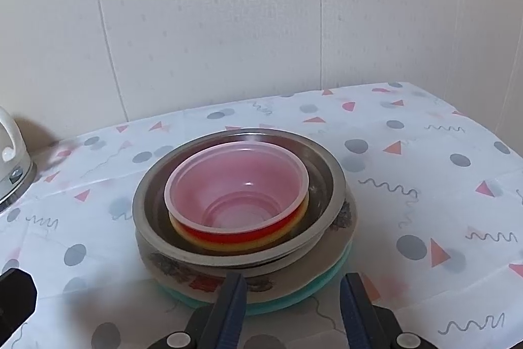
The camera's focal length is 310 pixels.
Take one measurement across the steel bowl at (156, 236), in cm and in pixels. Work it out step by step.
Actual size ≈ 17.3 cm
Opposite edges: (132, 210), (345, 187)
Size in the image = √((345 − 132)² + (210 − 187)²) = 214 px
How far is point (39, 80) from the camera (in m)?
0.389
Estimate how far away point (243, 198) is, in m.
0.298
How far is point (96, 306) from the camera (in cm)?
23.4
